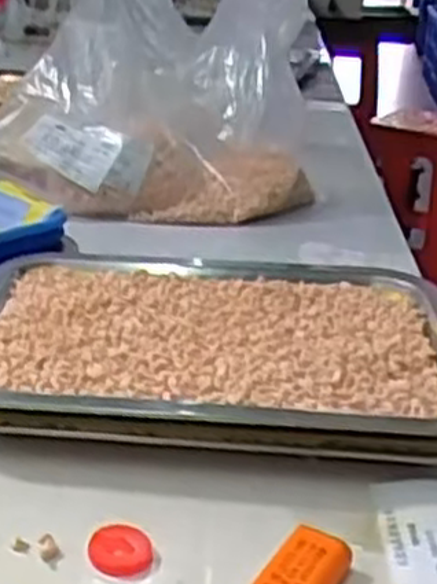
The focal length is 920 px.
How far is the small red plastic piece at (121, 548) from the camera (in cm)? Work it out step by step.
Edges: (87, 552), (155, 552)
True span: about 2.7 cm
Span in pixels = 155 - 87 = 68 px
Distance from the camera = focal length * true span / span in pixels = 920 * 2.7 / 68 = 36.5 cm
